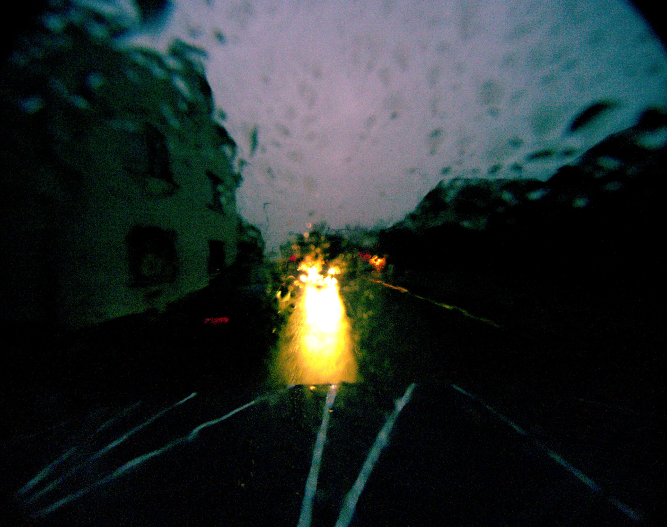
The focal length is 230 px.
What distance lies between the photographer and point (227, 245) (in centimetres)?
1097

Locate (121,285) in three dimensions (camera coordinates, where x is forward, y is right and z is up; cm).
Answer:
(532, -484, -43)

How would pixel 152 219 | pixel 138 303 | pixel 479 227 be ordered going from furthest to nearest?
pixel 479 227
pixel 152 219
pixel 138 303

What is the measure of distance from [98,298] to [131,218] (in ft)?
6.39

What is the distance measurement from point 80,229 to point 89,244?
32cm

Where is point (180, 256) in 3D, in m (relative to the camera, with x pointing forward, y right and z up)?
(7.46, -4.91, 0.30)

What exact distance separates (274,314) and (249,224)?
112 feet

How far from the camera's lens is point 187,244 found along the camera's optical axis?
308 inches

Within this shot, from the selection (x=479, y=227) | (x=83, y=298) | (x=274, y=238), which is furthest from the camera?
(x=274, y=238)

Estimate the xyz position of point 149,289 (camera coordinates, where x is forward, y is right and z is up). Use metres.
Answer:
(6.15, -4.87, -0.61)

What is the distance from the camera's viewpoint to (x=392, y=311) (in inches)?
316

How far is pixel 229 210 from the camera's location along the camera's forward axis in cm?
1123

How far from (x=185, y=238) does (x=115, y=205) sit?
8.48 ft

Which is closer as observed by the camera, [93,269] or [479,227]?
[93,269]

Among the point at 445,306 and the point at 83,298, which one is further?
the point at 445,306

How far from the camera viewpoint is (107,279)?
4973 mm

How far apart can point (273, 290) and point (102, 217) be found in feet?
12.5

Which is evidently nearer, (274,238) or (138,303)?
(138,303)

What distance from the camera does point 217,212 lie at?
995 cm

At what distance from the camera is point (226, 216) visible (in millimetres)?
10980

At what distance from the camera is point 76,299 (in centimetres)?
434

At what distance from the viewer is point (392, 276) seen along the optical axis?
1986 centimetres

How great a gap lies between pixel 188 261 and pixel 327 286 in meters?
10.7
